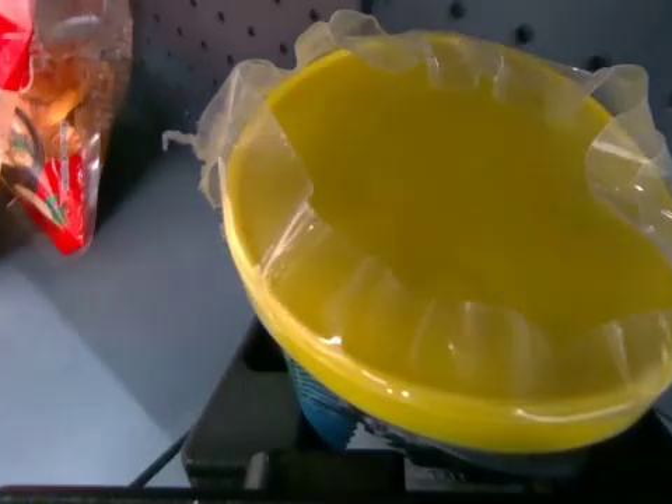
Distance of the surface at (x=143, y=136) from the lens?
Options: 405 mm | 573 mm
405 mm
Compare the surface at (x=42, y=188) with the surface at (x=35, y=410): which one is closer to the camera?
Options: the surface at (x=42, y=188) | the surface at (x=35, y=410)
the surface at (x=35, y=410)
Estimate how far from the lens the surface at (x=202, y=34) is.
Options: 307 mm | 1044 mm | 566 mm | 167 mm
307 mm
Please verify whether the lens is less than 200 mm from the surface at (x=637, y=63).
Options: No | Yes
Yes
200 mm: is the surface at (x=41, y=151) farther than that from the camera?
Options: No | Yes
Yes
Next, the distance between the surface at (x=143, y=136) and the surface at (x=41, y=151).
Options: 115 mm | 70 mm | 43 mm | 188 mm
115 mm
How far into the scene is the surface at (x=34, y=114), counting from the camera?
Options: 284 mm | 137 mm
284 mm
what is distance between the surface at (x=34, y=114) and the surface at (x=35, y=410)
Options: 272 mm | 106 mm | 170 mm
170 mm
